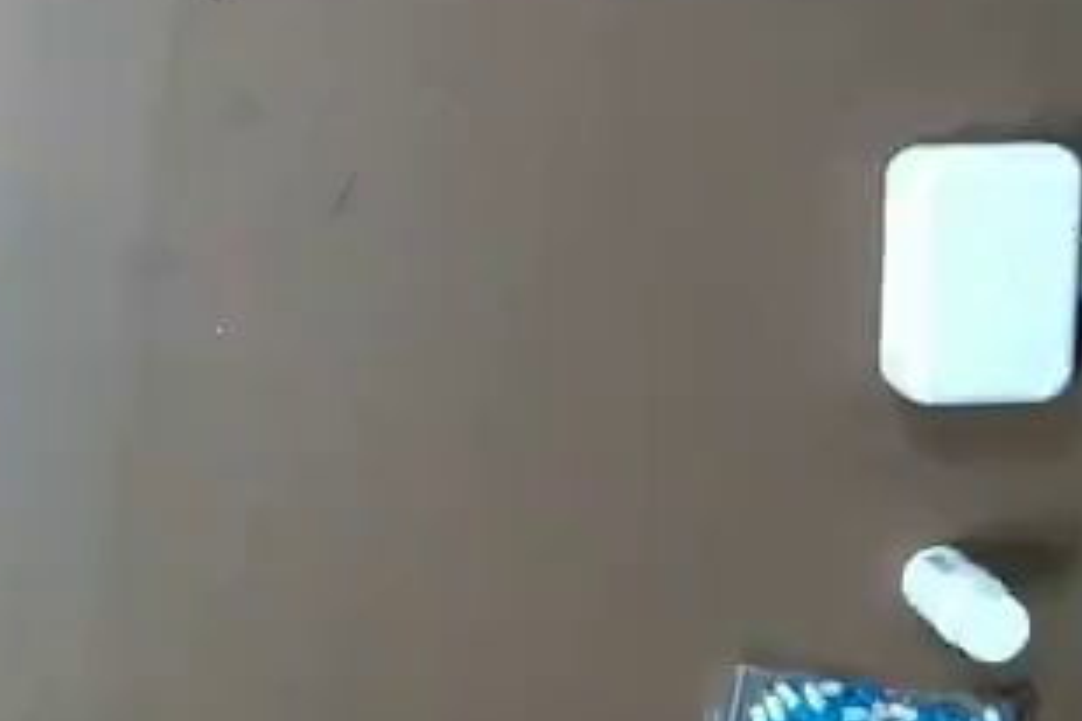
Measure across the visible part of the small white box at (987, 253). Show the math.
True size ≈ 10.7 cm
Edges: (987, 145), (987, 404)
Size in the image = 404 - 145 = 259 px
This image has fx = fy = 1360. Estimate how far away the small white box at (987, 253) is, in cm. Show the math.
Distance from the camera = focal length · true size / size in the image = 1360 · 10.7 / 259 = 56.2 cm
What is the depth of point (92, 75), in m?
0.565
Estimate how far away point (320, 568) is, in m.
0.601
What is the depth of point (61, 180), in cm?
57.2
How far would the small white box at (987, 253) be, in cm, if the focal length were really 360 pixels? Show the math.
Distance from the camera = focal length · true size / size in the image = 360 · 10.7 / 259 = 14.9 cm
